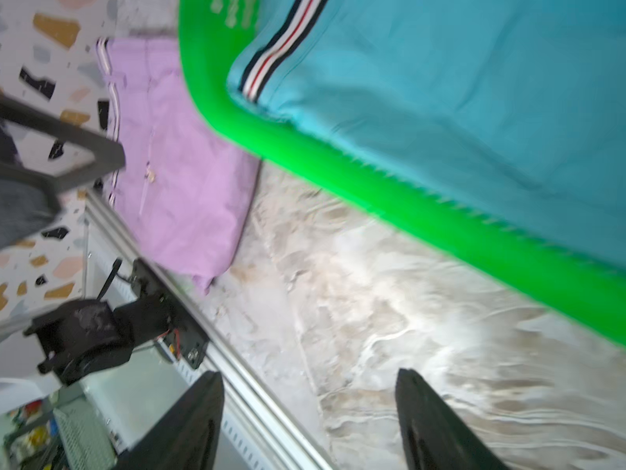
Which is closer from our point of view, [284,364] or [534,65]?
[534,65]

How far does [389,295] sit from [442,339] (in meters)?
0.052

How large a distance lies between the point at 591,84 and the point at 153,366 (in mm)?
643

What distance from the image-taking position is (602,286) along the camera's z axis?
9.7 cm

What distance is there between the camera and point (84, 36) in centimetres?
41.3

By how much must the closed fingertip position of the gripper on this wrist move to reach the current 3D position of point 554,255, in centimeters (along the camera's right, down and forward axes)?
(9.6, -4.2, 0.9)

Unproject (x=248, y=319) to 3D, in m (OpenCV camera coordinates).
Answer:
(-0.083, 0.101, 0.337)

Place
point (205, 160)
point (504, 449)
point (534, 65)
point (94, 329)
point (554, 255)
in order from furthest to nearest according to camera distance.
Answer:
point (94, 329)
point (205, 160)
point (504, 449)
point (534, 65)
point (554, 255)

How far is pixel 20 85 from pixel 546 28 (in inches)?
24.43

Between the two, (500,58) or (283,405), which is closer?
(500,58)

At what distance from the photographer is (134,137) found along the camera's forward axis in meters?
0.362

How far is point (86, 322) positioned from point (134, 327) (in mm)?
58

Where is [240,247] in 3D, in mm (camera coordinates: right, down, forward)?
(-91, 15, 326)

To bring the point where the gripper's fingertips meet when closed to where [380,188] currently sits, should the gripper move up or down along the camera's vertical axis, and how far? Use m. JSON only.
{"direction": "up", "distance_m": 0.071}

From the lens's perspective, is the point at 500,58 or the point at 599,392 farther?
the point at 599,392

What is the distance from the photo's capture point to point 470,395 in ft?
0.696

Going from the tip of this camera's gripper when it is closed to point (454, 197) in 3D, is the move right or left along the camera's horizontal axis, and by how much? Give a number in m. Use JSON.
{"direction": "right", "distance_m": 0.066}

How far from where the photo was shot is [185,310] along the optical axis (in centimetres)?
40.5

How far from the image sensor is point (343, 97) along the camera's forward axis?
0.154 m

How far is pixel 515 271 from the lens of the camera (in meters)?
0.108

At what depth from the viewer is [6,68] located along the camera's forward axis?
37.1cm

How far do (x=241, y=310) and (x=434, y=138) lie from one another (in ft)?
0.952

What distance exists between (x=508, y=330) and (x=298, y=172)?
0.184 m

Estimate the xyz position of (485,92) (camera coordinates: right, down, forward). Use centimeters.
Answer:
(9.0, -7.0, 13.8)

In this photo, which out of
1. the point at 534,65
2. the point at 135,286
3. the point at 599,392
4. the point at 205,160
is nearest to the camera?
the point at 534,65

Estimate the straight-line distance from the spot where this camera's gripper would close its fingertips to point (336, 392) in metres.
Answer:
0.215

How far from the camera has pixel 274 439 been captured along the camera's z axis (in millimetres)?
347
